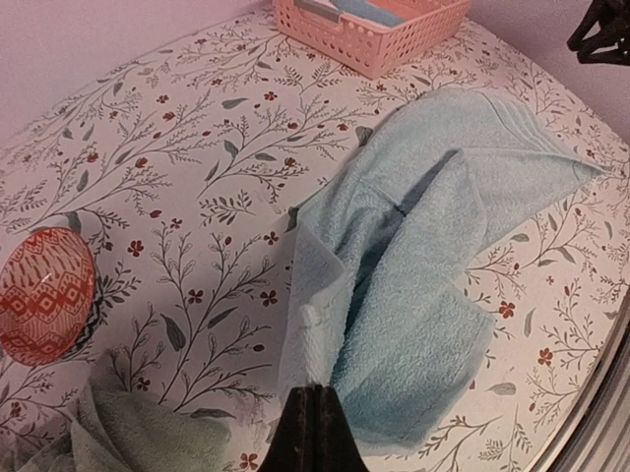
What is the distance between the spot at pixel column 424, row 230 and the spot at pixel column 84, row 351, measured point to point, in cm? 31.7 cm
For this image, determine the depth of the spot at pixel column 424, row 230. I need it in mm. 276 mm
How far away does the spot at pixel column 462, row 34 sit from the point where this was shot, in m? 0.503 m
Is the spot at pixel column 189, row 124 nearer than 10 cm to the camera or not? no
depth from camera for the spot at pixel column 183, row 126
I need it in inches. 14.1 in
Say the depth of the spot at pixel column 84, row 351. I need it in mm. 235 mm
